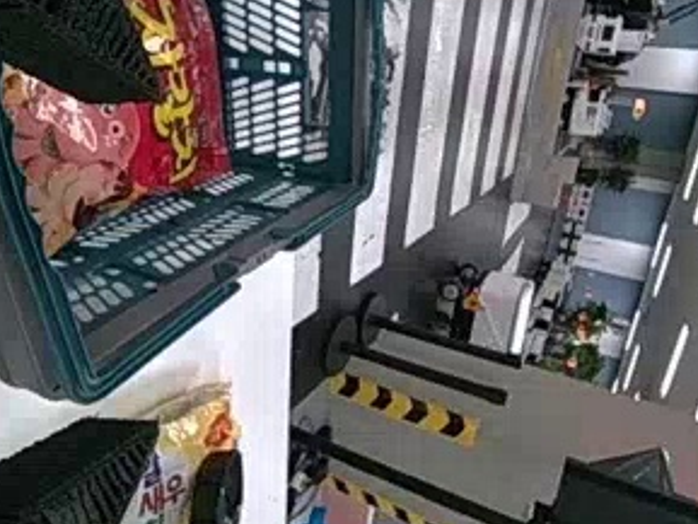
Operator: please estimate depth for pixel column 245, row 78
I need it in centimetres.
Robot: 46.0cm.
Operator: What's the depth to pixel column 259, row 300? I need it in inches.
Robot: 24.5in.
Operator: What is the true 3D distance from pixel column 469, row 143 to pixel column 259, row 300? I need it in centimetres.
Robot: 378.5cm.
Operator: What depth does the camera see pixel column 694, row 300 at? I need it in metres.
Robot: 7.750m.
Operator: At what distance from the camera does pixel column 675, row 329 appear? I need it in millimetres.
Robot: 8512mm.
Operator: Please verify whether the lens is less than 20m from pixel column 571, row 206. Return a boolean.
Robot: True
